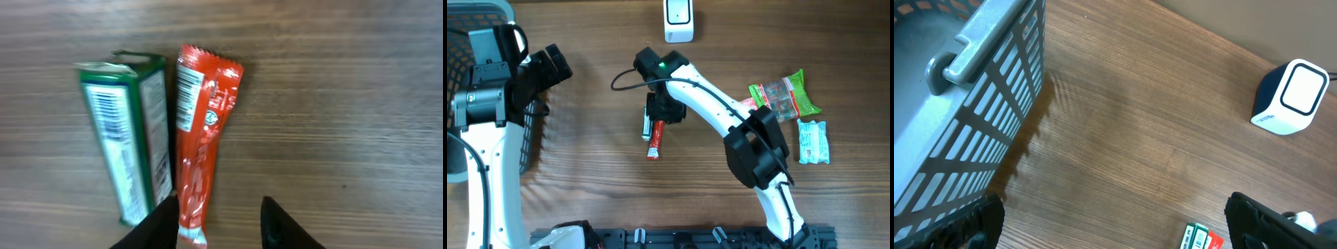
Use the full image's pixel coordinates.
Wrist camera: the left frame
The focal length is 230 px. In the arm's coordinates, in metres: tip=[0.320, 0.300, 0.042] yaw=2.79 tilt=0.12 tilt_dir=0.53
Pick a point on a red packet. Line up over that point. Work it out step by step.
Red packet: pixel (201, 138)
Where the gripper would land: (226, 137)
Error right in the image ~ -0.013 m
Error up in the image ~ 0.009 m
Image right, in the arm's axes = (cos(yaw), sin(yaw)) = (cos(2.79), sin(2.79)) = (-0.939, 0.344)
Image up, in the arm's axes = (-sin(yaw), cos(yaw)) = (-0.344, -0.939)
Move = error right * image right + error up * image up = -0.013 * (-0.939, 0.344) + 0.009 * (-0.344, -0.939) = (0.009, -0.013) m
Goal = tip + move = (0.320, 0.300) + (0.009, -0.013) = (0.329, 0.287) m
Distance to move = sqrt(0.009**2 + (-0.013)**2) = 0.016 m
Lined up before the move (within 0.02 m)? 0.016 < 0.02, so yes
